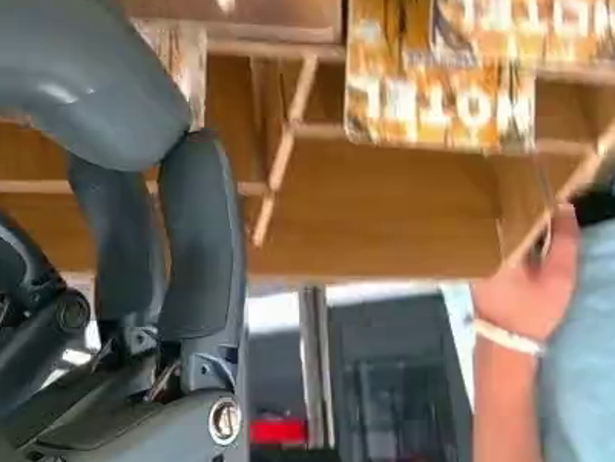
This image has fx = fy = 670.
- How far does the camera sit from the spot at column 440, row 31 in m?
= 0.181
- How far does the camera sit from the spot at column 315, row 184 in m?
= 0.262
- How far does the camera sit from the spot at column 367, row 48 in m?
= 0.191
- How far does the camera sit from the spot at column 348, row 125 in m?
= 0.188
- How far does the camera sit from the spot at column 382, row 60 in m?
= 0.192
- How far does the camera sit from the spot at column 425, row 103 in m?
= 0.195
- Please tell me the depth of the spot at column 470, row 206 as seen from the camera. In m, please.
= 0.273
